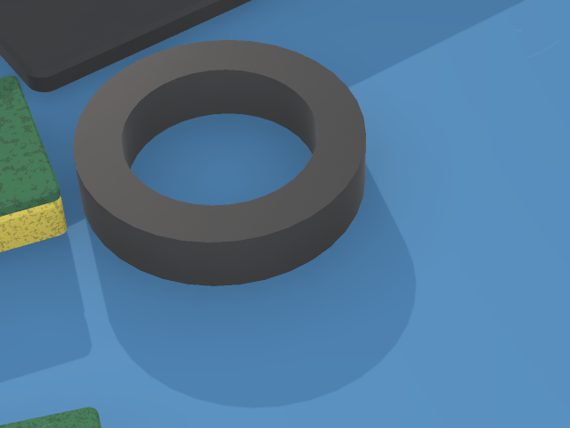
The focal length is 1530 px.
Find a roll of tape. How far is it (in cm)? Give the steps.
Location: (227, 230)
Endpoints: (75, 163), (365, 163)
Size in pixels = 365 - 75 = 290 px
Real size: about 11.1 cm
Depth = focal length * real size / size in pixels = 1530 * 11.1 / 290 = 58.6 cm
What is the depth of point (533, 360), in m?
0.54
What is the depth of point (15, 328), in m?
0.56
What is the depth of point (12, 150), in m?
0.58
